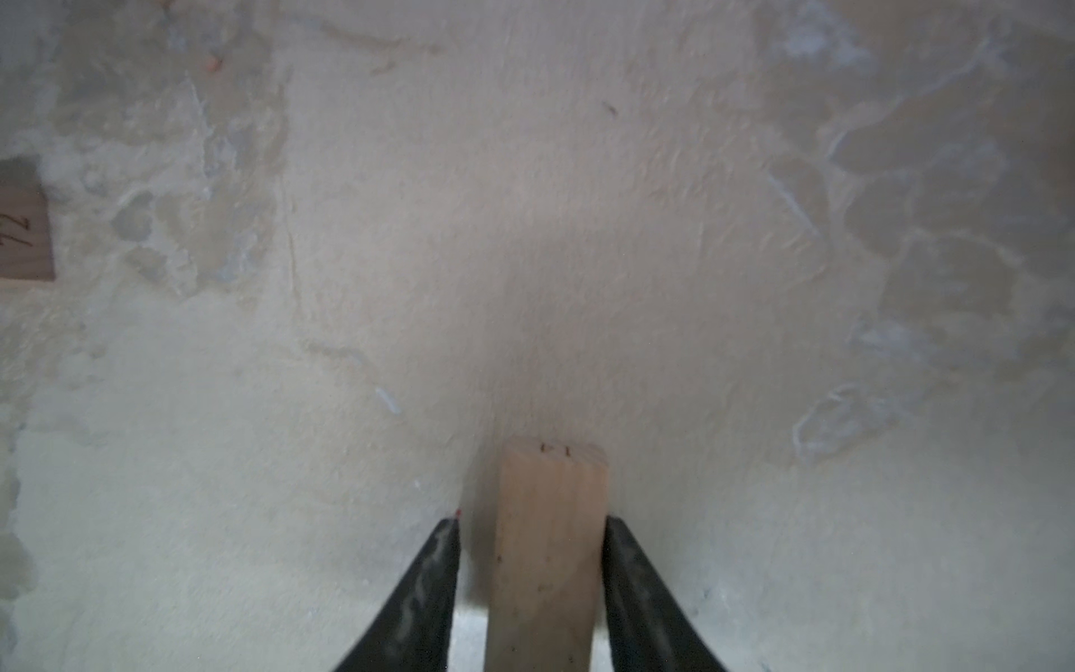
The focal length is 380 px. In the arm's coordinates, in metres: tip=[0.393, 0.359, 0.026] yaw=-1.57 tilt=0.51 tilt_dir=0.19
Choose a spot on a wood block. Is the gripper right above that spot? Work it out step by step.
Wood block: pixel (554, 479)
Going straight down, the gripper lands at: (527, 546)
Gap right in the picture ≈ 0.008 m
Gap up in the picture ≈ 0.018 m
Picture right, in the arm's axes = (cos(yaw), sin(yaw)) = (cos(-1.57), sin(-1.57)) = (0.001, -1.000)
Picture up, in the arm's axes = (-sin(yaw), cos(yaw)) = (1.000, 0.001)
Move = gap right × picture right + gap up × picture up = 0.008 × (0.001, -1.000) + 0.018 × (1.000, 0.001) = (0.018, -0.008) m
Goal = tip + move = (0.393, 0.359) + (0.018, -0.008) = (0.411, 0.351) m
Distance to move = √(0.018² + (-0.008)²) = 0.01970 m
Lined up (within 0.02 m)? 0.01970 < 0.02, so yes
